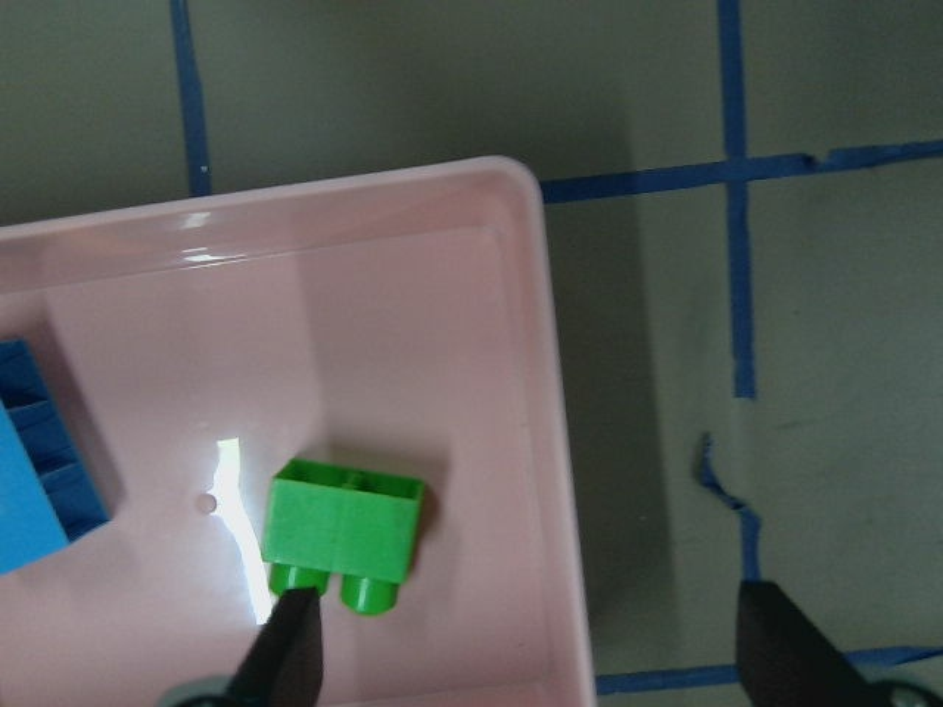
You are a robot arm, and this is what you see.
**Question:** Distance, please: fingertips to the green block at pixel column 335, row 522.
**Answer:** ~14.8 centimetres

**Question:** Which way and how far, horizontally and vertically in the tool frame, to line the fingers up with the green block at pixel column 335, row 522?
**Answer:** Left by 7.1 centimetres, down by 2.8 centimetres

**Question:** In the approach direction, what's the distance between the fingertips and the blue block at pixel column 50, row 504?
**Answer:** ~12.8 centimetres

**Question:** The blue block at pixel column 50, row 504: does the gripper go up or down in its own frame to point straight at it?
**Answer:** Down

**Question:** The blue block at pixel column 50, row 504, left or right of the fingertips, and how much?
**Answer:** Left by 19.2 centimetres

